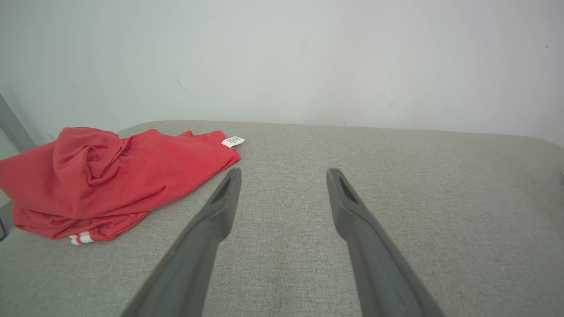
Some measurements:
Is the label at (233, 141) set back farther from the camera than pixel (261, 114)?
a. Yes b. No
b
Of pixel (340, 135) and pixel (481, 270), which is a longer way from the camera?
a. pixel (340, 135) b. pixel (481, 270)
a
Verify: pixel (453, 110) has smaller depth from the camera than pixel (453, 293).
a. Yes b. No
b
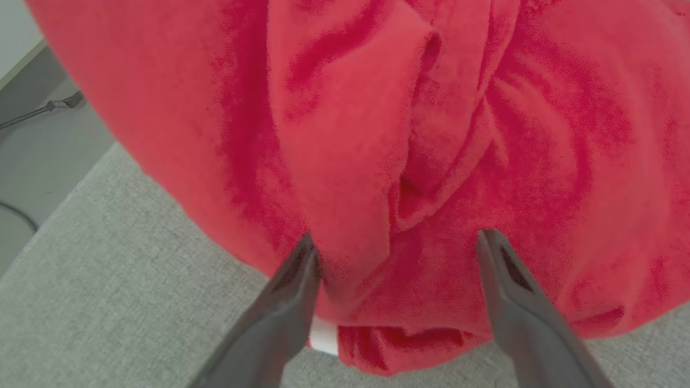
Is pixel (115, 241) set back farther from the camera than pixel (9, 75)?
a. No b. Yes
a
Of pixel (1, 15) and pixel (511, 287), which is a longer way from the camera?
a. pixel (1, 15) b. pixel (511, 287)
a
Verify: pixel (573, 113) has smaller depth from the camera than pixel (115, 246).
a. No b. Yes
b
